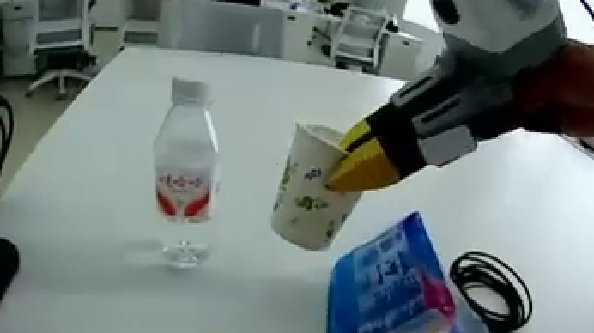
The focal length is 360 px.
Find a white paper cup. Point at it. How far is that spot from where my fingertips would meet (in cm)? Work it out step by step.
Where the fingertips would meet: at (309, 329), depth ~ 12.4 cm
White paper cup: at (311, 213), depth ~ 25.2 cm
Ahead = object depth - fingertip depth = 25.2 - 12.4 = 12.8 cm
Right of the fingertips ~ -0.1 cm
Down from the fingertips ~ -3.4 cm
Distance = sqrt(ahead**2 + right**2 + down**2) = sqrt(12.8**2 + (-0.1)**2 + (-3.4)**2) = 13.2 cm
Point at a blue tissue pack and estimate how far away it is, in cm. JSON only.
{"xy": [392, 299], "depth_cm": 26.0}
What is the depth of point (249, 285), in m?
0.315
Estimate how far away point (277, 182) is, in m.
0.474
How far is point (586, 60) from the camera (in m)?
0.165
